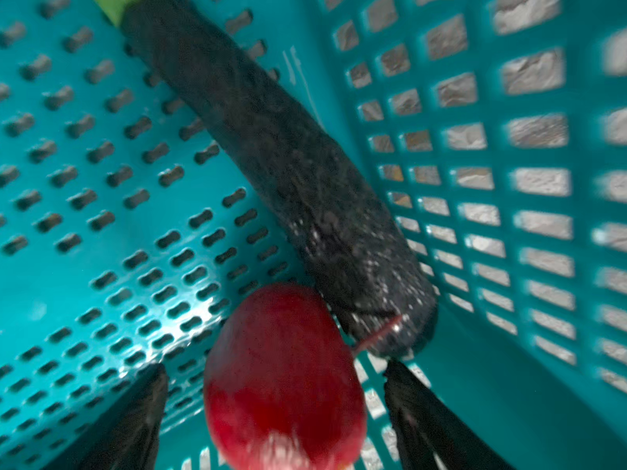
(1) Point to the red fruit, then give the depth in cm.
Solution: 281,406, 7 cm
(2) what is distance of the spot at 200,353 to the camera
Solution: The estimated depth of the spot at 200,353 from the camera is 12 cm.
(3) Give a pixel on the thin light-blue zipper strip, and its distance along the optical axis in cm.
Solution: The camera can't see the thin light-blue zipper strip from here.
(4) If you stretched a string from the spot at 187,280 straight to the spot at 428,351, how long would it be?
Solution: The estimated distance from the spot at 428,351 to the spot at 187,280 is 10 cm.
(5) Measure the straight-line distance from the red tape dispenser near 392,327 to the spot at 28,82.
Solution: I don't see a red tape dispenser.
